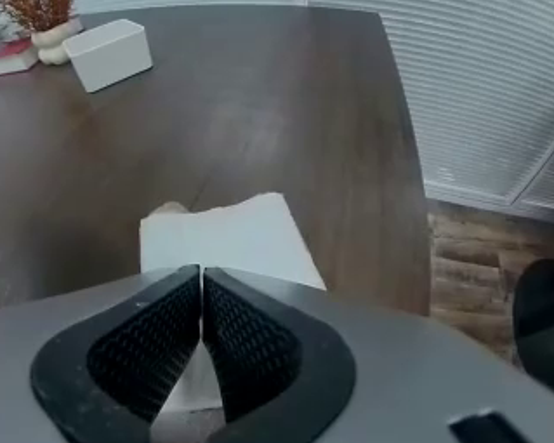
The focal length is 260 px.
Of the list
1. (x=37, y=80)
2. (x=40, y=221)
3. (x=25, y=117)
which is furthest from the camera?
(x=37, y=80)

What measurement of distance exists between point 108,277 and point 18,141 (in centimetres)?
28.8

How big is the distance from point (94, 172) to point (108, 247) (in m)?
0.099

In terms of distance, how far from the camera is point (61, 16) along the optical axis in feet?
0.996

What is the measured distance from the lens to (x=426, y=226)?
0.234 metres

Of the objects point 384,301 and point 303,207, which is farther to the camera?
point 303,207

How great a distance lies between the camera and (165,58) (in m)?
0.381

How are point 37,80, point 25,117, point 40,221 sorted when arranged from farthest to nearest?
point 37,80 → point 25,117 → point 40,221

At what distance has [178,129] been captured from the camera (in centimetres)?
28.1

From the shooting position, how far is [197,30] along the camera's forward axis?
1.498 ft

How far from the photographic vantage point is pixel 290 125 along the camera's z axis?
0.961 ft

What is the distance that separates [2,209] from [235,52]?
16.92 inches

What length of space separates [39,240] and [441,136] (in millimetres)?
1210

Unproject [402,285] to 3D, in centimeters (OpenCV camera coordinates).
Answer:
(9.4, 5.1, 20.7)

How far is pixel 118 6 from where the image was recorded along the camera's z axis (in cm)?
67.3

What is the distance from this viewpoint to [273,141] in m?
0.279

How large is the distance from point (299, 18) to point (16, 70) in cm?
73.7

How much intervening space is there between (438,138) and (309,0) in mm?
710

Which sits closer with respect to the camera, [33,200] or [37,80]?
[33,200]

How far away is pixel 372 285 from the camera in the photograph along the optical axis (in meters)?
0.206

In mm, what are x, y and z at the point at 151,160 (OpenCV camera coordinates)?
(-131, -60, 252)

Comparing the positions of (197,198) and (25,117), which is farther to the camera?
(25,117)

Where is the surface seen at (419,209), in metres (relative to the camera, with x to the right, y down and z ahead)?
(0.130, -0.005, 0.244)
